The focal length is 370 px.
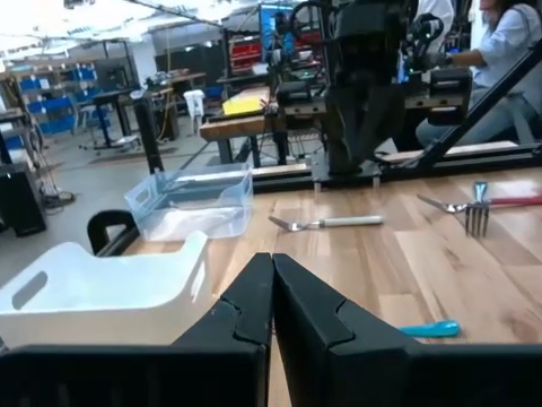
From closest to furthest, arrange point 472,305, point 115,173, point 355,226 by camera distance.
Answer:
point 472,305
point 355,226
point 115,173

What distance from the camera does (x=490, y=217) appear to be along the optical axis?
20.69 inches

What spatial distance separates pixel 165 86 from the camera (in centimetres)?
503.7

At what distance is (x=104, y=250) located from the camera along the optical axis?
1.755 ft

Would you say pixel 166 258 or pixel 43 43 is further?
pixel 43 43

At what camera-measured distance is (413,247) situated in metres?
0.480

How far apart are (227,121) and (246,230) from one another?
1288 millimetres

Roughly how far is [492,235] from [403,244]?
10.9 cm

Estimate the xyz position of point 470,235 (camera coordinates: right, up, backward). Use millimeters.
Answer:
(253, -41, -487)

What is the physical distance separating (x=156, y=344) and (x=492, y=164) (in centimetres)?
65.3

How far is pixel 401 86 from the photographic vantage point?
0.347 meters

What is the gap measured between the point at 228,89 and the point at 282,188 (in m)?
2.483

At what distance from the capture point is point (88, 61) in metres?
4.945

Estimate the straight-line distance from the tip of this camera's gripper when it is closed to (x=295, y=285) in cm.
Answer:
2.7

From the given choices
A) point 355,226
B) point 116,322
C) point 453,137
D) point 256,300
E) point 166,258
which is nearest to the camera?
point 256,300

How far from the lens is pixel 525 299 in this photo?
0.365 metres

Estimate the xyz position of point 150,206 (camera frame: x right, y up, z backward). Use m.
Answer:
(-0.216, -0.005, -0.639)

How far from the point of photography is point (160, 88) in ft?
16.703

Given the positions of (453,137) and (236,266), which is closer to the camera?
(236,266)

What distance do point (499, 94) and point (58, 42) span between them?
18.498 feet

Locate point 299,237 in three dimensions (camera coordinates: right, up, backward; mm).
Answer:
(41, -51, -543)

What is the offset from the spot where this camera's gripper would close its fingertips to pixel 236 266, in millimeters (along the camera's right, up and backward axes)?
(-48, -64, -378)

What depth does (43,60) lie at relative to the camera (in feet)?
15.702

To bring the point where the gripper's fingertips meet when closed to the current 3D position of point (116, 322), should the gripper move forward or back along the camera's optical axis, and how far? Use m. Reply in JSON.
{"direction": "forward", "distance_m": 0.183}

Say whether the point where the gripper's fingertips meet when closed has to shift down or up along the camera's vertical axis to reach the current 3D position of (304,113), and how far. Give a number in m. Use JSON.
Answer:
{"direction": "up", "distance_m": 0.120}

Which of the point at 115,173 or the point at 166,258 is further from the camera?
the point at 115,173

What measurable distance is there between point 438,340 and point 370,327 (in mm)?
310
